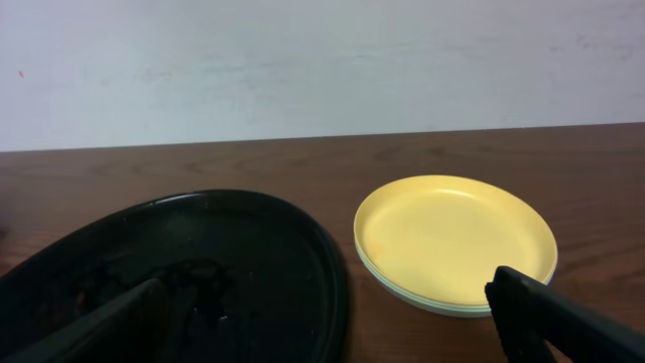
Please report how much more distance separates the camera from the point at (297, 146) than from the tray at pixel (203, 253).
[A] 11.0 cm [B] 22.8 cm [C] 5.3 cm
[B] 22.8 cm

Which is the closer of the two, the plates at pixel (454, 237) or the point at (87, 125)?
[A] the point at (87, 125) [B] the plates at pixel (454, 237)
[B] the plates at pixel (454, 237)

Taking the point at (476, 260) as the closer one, how much farther is the point at (76, 212)?
[A] 10.0 cm [B] 16.6 cm
[B] 16.6 cm

